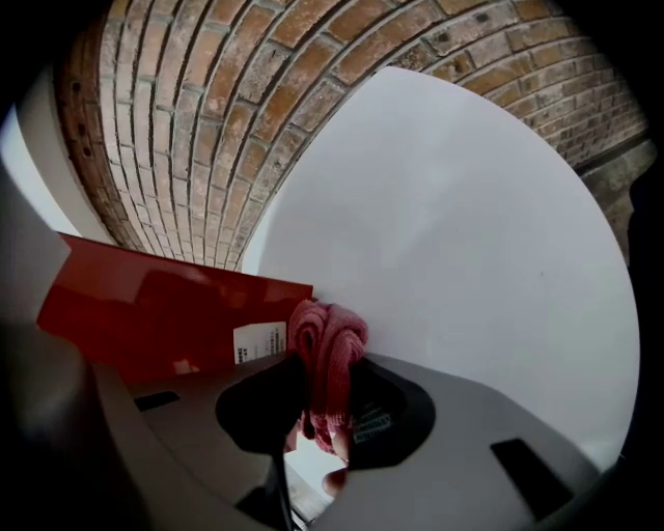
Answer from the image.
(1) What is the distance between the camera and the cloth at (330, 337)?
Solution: 88mm.
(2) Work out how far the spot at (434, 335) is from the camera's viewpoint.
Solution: 75mm.
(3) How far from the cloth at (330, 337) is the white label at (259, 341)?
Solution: 55mm.
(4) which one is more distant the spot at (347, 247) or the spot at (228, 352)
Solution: The spot at (347, 247).
